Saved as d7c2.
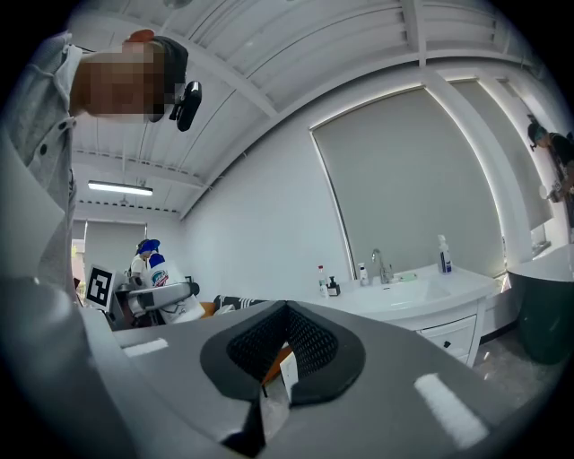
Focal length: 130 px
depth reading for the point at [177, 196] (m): 2.6
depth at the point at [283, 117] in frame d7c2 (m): 1.3
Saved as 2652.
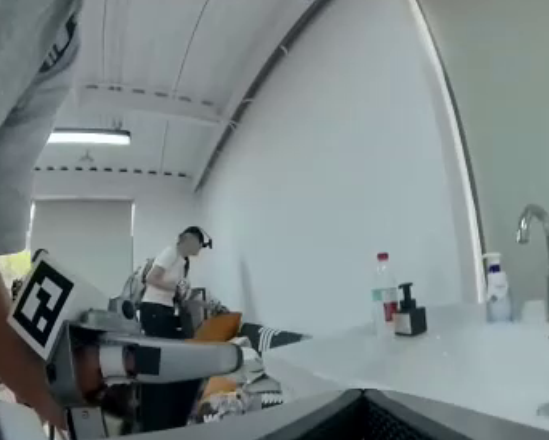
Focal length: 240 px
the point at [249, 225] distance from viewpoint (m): 2.0
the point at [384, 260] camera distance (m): 0.6
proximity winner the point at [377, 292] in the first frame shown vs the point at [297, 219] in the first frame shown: point at [377, 292] in the first frame shown
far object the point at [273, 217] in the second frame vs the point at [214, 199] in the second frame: point at [214, 199] in the second frame
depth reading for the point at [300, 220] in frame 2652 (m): 1.3
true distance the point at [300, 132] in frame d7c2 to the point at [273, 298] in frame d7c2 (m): 1.9
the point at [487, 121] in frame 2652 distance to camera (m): 0.6
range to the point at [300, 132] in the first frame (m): 1.4
